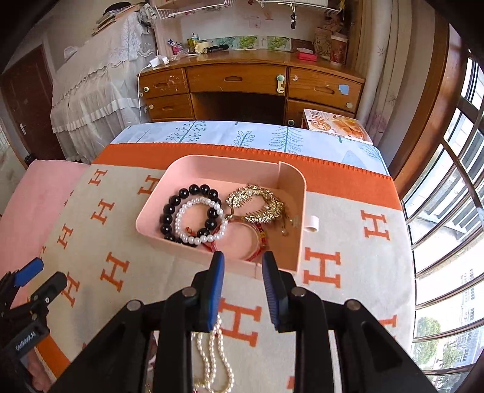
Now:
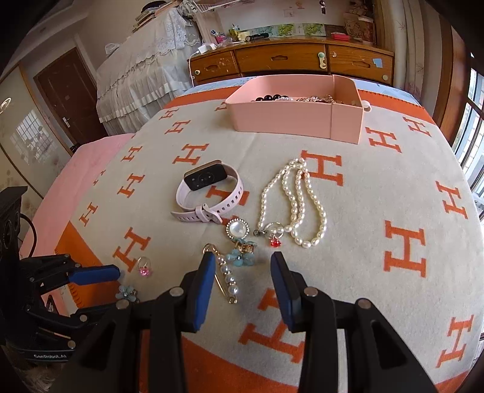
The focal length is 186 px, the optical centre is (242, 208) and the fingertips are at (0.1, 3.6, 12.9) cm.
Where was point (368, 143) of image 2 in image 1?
[301, 280]
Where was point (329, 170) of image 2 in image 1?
[245, 327]
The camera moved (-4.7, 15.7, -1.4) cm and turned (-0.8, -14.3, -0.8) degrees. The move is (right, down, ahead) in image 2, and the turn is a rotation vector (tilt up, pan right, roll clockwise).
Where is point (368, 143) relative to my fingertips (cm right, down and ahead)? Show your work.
In image 1: (301, 280)
Lens distortion: too large to triangulate
Depth by eye ≈ 17.7 cm
Right of the camera ≈ 15.3 cm
Down from the camera ≈ -7.9 cm
Offset = (right, down, depth) - fingertips = (15.3, -7.9, 17.7) - (0.1, 3.6, 12.9) = (15.2, -11.5, 4.8) cm
Between the fingers? no
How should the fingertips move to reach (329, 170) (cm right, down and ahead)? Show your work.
In image 1: (245, 327)
Lens distortion: too large to triangulate
Depth by eye ≈ 16.9 cm
Right of the camera ≈ 8.7 cm
Down from the camera ≈ -3.9 cm
Offset = (right, down, depth) - fingertips = (8.7, -3.9, 16.9) - (0.1, 3.6, 12.9) = (8.6, -7.5, 4.0) cm
Between the fingers? no
